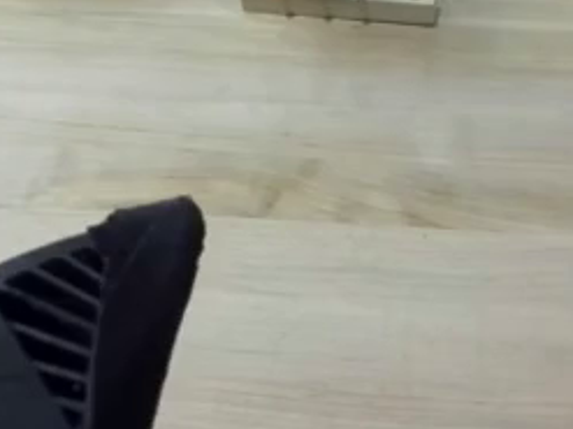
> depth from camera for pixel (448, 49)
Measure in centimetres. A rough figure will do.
50 cm
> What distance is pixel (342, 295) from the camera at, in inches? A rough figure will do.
15 in
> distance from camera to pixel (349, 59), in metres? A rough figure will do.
0.50 m
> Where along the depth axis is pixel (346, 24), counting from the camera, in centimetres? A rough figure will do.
53 cm
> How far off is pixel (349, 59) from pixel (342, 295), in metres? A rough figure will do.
0.18 m
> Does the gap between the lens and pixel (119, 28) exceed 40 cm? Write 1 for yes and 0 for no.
1
